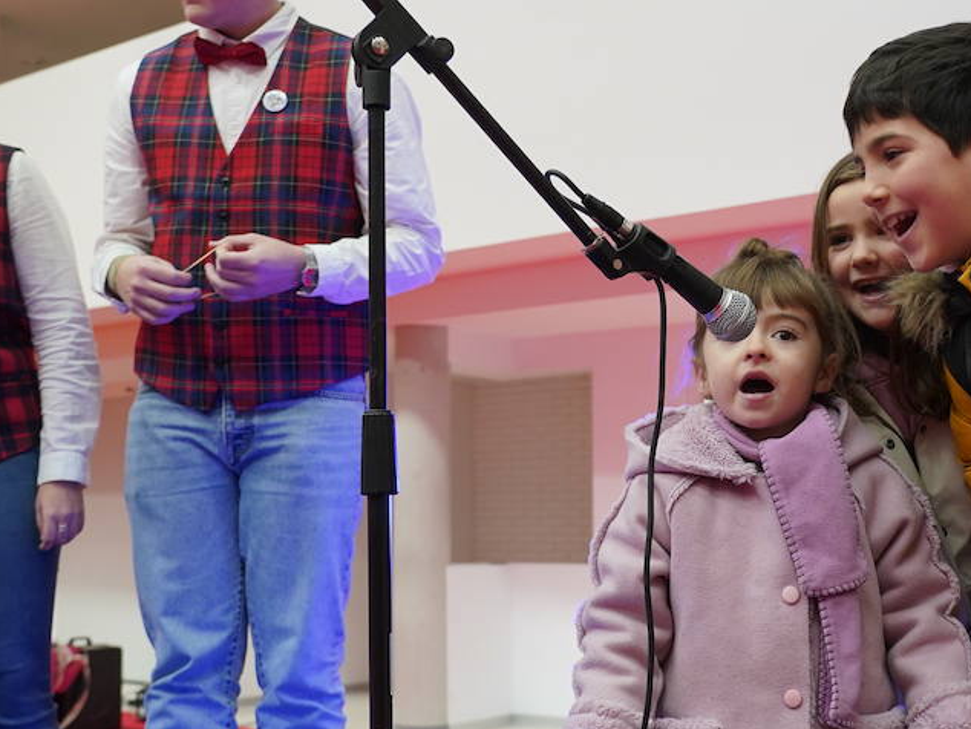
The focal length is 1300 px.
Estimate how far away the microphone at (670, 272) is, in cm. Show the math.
Opposite edges: (601, 227), (753, 330)
Real size parallel to the image plane ≈ 14.6 cm
Size in the image = √((753 − 601)² + (330 − 227)²) = 184 px
Depth = focal length × real size / size in the image = 1300 × 14.6 / 184 = 103.2 cm
